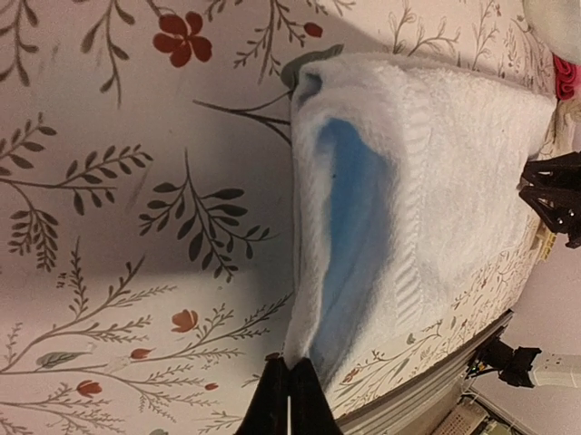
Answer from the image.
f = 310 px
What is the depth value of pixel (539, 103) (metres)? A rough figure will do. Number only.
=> 0.21
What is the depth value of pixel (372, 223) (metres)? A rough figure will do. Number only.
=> 0.10
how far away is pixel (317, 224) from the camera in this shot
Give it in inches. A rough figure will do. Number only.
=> 4
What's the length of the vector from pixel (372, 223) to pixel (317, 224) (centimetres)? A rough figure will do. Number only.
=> 2
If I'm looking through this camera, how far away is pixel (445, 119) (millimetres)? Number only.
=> 134
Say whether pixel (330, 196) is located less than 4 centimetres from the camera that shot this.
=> nope
